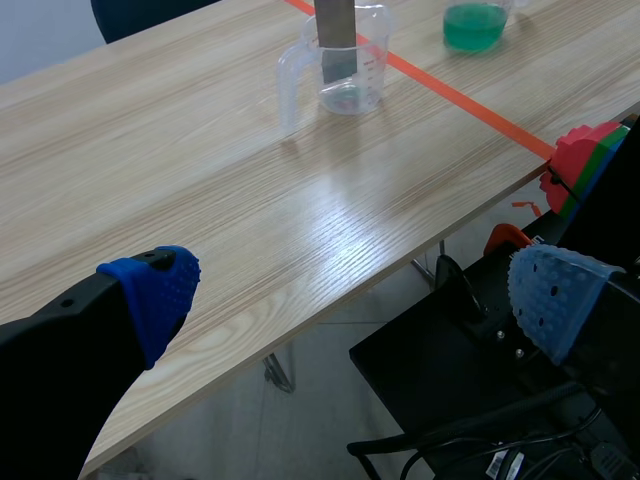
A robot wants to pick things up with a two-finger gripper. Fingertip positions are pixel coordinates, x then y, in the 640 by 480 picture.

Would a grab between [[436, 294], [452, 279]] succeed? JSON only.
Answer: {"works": false, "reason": "finger_hits_object"}

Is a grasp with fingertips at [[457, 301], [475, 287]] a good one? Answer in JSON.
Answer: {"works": true}

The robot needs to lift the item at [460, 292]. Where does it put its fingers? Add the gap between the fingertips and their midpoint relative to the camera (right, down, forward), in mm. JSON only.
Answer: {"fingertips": [[442, 295], [475, 275]], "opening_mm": 56, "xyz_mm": [188, 51, 541]}

